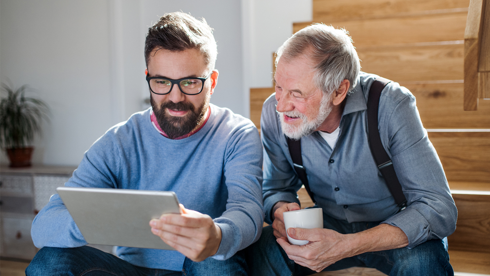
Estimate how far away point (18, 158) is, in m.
2.98
